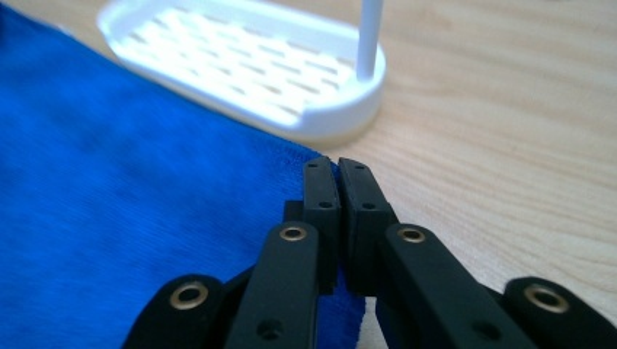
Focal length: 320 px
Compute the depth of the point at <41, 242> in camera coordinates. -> ~0.124 metres
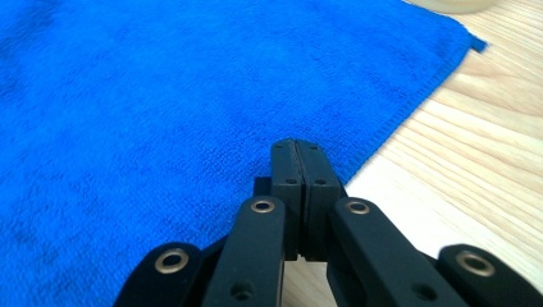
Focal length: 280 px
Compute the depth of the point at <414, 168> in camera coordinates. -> ~0.117 metres
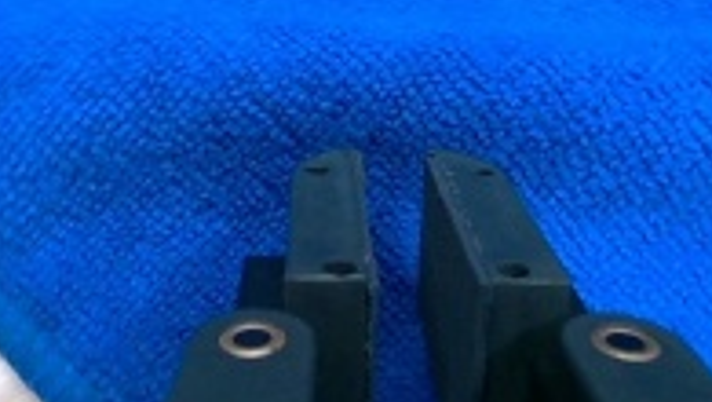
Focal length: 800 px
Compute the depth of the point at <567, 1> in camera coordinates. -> ~0.138 metres
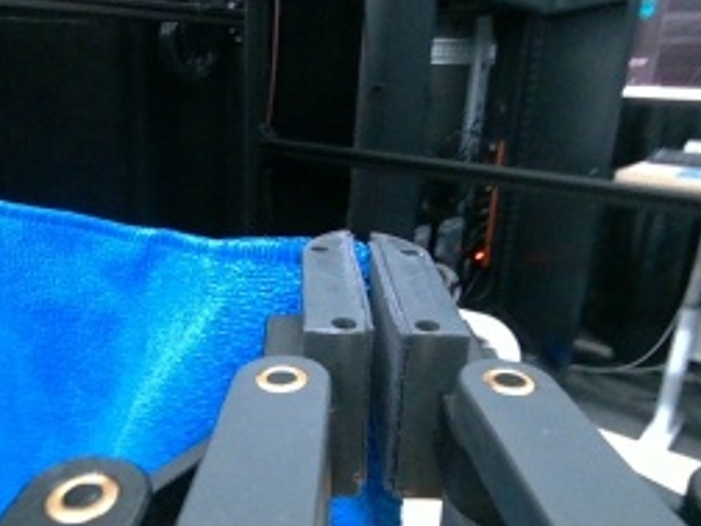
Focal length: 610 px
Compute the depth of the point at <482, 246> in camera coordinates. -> ~2.154 metres
